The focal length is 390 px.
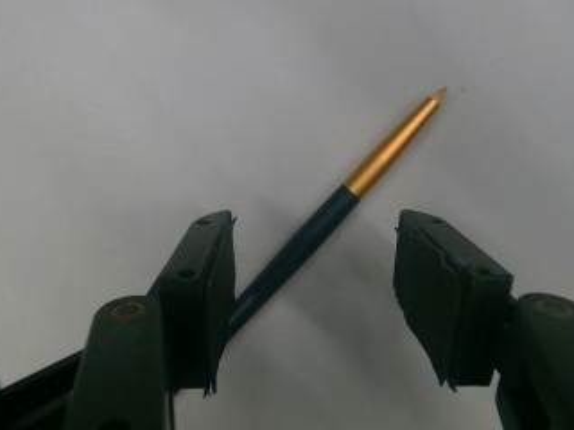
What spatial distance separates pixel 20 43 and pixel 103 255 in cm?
7.3

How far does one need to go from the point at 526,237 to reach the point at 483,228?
14 mm

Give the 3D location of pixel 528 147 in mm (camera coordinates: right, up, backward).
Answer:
(74, 21, -120)

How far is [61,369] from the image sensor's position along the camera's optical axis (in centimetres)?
6.2

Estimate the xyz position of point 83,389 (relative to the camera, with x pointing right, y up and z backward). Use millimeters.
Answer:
(-27, -23, -50)

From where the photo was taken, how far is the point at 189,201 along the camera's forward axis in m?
0.125

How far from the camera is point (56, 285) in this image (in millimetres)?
128

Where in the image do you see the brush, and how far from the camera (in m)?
[309,235], 0.121 m

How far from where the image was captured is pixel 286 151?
12.3cm

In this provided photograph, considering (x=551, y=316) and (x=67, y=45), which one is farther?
(x=67, y=45)

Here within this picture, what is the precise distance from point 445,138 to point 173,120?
8.5cm

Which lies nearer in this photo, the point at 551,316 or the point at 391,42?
the point at 551,316

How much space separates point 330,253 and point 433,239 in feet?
0.156

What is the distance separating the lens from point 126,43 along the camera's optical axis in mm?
122

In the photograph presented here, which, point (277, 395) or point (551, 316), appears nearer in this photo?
point (551, 316)

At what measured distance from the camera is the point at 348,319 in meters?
0.126

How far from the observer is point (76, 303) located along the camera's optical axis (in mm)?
128

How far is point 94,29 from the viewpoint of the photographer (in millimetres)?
122
